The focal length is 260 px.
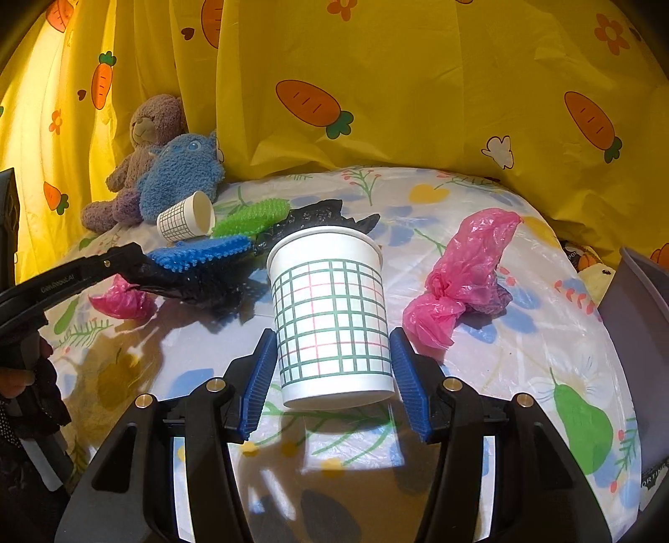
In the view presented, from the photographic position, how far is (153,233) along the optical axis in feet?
1.230

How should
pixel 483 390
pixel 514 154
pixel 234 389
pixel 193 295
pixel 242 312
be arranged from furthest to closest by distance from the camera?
pixel 514 154 → pixel 242 312 → pixel 193 295 → pixel 483 390 → pixel 234 389

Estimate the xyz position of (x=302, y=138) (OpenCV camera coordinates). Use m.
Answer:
(-0.060, -0.270, 0.461)

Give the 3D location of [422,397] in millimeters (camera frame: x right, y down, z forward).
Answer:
(28, 39, 72)

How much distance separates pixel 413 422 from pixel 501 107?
0.412 meters

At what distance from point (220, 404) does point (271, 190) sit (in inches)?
16.48

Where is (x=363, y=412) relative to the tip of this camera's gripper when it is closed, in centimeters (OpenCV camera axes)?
(1.8, 5.0, 1.4)

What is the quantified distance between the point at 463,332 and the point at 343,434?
119mm

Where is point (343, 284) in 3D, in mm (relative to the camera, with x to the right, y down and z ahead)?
(5, 4, 111)

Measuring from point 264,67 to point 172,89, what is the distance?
0.309 m

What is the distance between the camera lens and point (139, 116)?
41.3cm

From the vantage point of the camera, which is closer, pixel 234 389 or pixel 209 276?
pixel 234 389

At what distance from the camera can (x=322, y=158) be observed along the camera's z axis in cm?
48.1

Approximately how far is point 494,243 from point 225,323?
0.224 metres

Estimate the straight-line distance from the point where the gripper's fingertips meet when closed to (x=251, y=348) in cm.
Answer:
9.1

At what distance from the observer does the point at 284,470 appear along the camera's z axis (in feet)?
0.379

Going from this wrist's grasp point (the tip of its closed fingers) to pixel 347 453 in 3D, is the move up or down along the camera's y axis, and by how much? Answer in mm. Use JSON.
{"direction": "down", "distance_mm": 68}

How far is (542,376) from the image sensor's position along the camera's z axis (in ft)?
0.439

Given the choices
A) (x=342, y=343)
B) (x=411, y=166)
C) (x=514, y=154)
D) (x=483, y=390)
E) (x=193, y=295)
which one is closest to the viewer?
(x=342, y=343)

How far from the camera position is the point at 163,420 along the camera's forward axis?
0.200ft

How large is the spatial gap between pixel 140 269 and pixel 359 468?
0.202 meters

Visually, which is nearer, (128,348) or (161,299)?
(128,348)

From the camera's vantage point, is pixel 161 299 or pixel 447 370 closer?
pixel 447 370

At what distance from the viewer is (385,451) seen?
0.122 metres

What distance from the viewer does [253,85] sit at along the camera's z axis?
0.342m

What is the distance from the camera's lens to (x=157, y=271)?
16.5 cm

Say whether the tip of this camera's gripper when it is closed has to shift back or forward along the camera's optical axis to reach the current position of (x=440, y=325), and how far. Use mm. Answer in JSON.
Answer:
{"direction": "forward", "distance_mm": 36}
